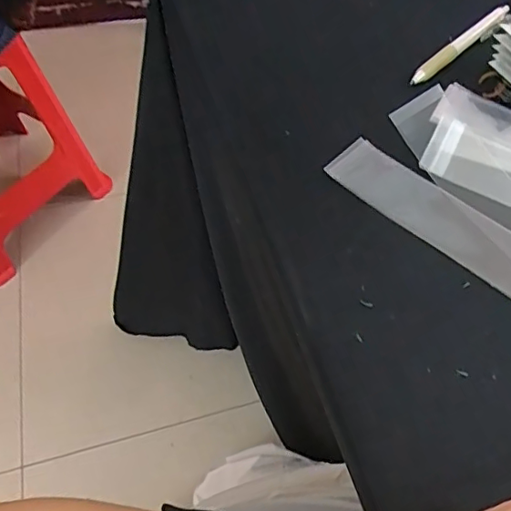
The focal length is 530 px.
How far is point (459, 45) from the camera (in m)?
0.41
